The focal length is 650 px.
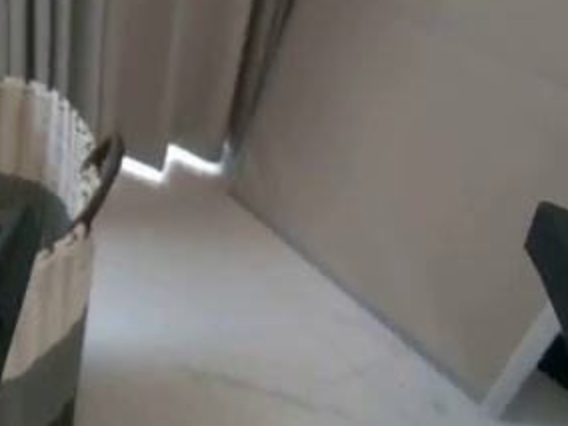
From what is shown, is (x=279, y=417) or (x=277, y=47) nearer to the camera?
(x=279, y=417)

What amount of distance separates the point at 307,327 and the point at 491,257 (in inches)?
17.00

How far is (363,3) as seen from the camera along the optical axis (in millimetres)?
1626

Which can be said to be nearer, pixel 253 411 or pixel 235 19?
pixel 253 411

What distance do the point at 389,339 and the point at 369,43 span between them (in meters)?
0.718

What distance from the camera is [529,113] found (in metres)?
1.305

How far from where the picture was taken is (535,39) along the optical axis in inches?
50.81

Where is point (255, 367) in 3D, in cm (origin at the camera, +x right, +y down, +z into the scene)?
(-6.1, 32.3, 134.1)

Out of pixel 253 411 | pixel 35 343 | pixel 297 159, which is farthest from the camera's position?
pixel 297 159

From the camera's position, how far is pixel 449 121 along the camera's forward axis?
144.5 centimetres

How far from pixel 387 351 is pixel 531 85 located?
64.0cm

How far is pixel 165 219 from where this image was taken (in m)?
1.760

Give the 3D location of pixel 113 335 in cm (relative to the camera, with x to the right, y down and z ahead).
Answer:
(-35.8, 25.6, 132.0)

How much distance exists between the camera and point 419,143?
1.507 metres

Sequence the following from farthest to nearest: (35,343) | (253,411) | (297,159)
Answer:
(297,159)
(253,411)
(35,343)

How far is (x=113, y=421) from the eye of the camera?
1.135 metres

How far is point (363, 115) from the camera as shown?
1.631 meters

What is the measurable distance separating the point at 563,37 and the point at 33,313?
3.471 ft

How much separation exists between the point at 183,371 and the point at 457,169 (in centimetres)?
72.5

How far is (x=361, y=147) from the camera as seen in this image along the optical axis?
5.376 ft

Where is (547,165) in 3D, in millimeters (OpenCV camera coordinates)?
(502, -90, 1283)

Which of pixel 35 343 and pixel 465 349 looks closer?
pixel 35 343

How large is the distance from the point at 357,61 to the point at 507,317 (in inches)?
28.19
